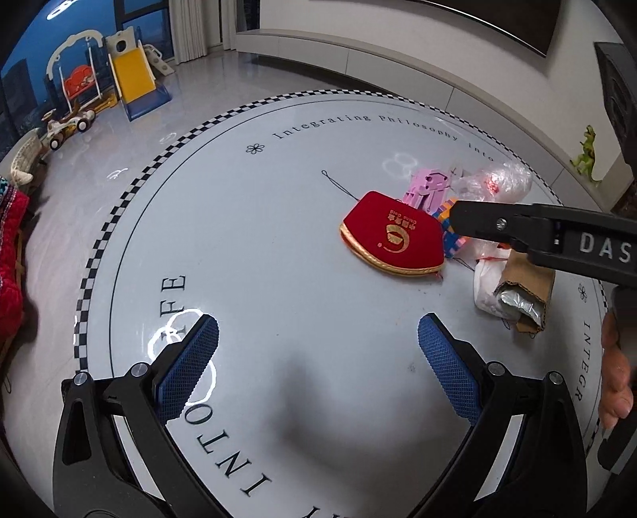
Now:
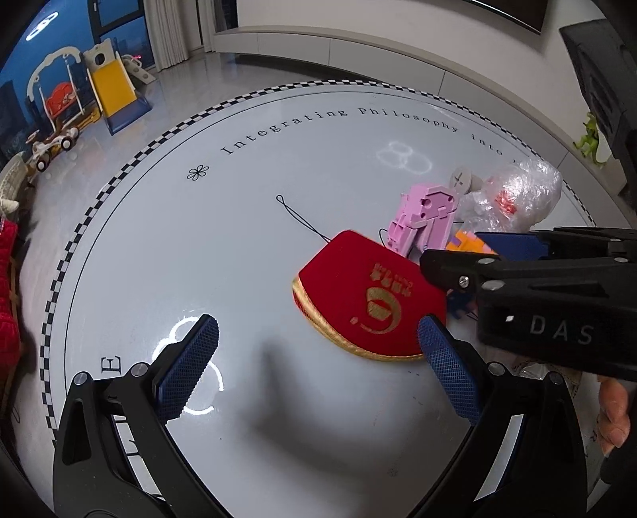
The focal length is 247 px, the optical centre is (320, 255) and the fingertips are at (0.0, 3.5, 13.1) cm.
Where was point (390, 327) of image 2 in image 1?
[403, 248]
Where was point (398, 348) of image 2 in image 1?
[410, 263]
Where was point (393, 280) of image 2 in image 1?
[403, 220]
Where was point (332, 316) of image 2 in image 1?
[365, 243]
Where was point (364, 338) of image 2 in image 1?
[386, 255]
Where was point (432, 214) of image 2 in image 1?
[433, 187]
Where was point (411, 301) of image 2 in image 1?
[415, 233]
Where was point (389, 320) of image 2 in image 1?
[401, 243]
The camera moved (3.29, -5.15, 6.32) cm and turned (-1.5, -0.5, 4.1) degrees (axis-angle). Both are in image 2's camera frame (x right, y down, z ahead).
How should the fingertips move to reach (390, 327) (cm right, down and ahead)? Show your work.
In image 1: (403, 248)
Lens distortion: small
Without the rotation = (403, 248) rotated by (1.5, 0.5, -4.1) degrees = (405, 235)
Parallax in y = 235 − 327 = -92 px
Pixels from centre = 235 − 255 = -20 px
Depth = (focal length × move down − pixels from centre × move ahead) / parallax = (247 × (-5.15) − (-20) × 6.32) / (-92) = (-1272.05 − (-126.4)) / (-92) = -1145.65 / (-92) = 12.5 cm
Right of the camera ≈ 3.8 cm
Down from the camera ≈ 3.8 cm
Offset = (right, down, depth) − fingertips = (3.8, 3.8, 12.5) − (0.0, 3.5, 13.1) = (3.8, 0.3, -0.6) cm
Would the fingertips close on that exact spot? maybe
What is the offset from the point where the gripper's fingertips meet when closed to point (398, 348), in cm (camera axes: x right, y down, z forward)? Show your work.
In image 1: (410, 263)
Lens distortion: too large to triangulate
Depth ≈ 11.4 cm
Right of the camera ≈ 4.0 cm
Down from the camera ≈ 4.7 cm
Offset = (right, down, depth) − fingertips = (4.0, 4.7, 11.4) − (0.0, 3.5, 13.1) = (4.0, 1.2, -1.7) cm
Would the fingertips close on that exact spot? maybe
